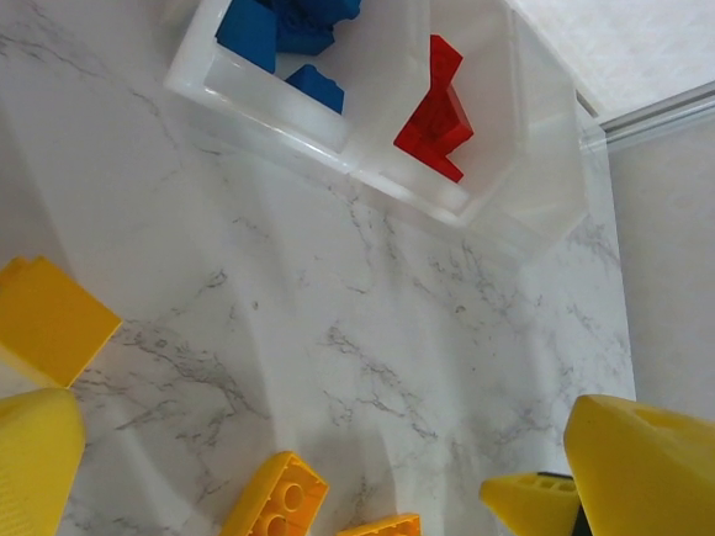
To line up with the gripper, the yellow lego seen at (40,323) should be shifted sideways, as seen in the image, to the right.
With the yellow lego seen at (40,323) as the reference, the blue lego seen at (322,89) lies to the right in the picture.
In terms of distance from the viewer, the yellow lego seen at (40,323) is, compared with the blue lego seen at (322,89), closer.
